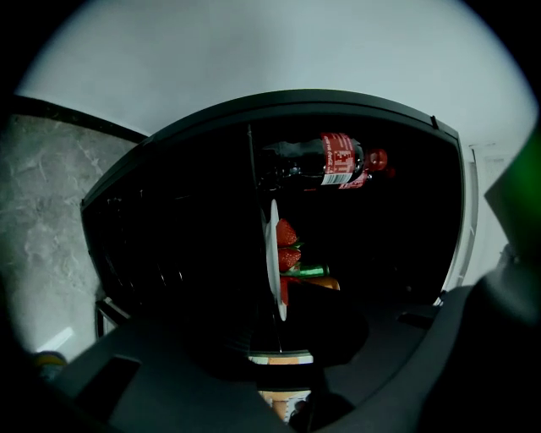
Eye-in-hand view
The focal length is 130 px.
point 355,185 observed depth - 182mm
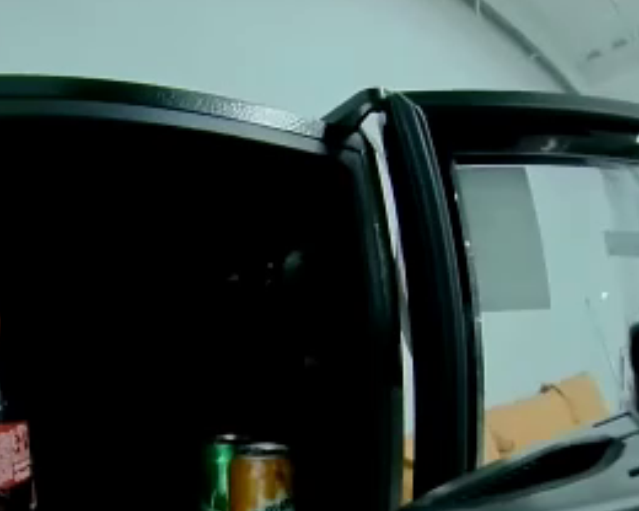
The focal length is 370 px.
the fridge near 109,99 observed depth - 195mm
